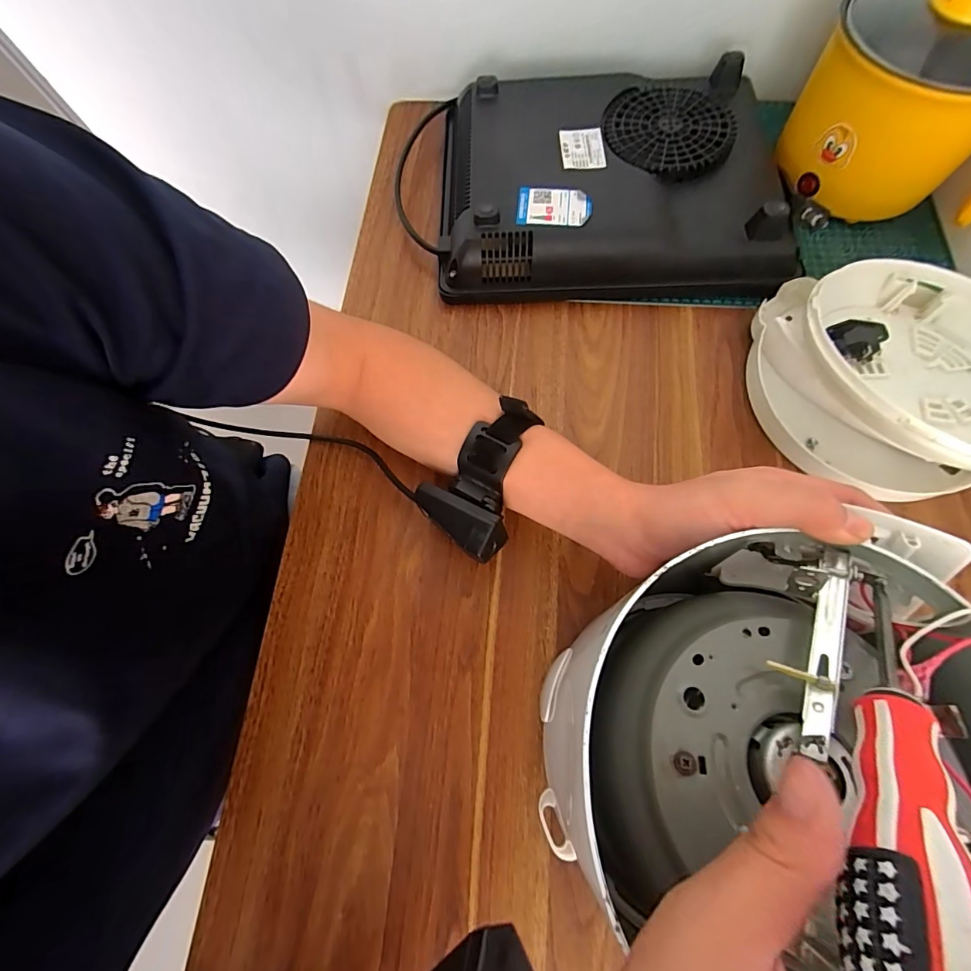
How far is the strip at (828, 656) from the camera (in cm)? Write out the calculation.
Opposite edges: (838, 550), (814, 760)
Actual span ≈ 9.9 cm
Span in the image = √((838 − 814)² + (760 − 550)²) = 211 px
Focal length ≈ 440 px
Depth = focal length × actual span / span in the image = 440 × 9.9 / 211 = 20.6 cm
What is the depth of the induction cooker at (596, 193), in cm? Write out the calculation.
Opposite edges: (396, 210), (777, 171)
Actual span ≈ 38.8 cm
Span in the image = √((777 − 396)² + (210 − 171)²) = 383 px
Depth = focal length × actual span / span in the image = 440 × 38.8 / 383 = 44.6 cm
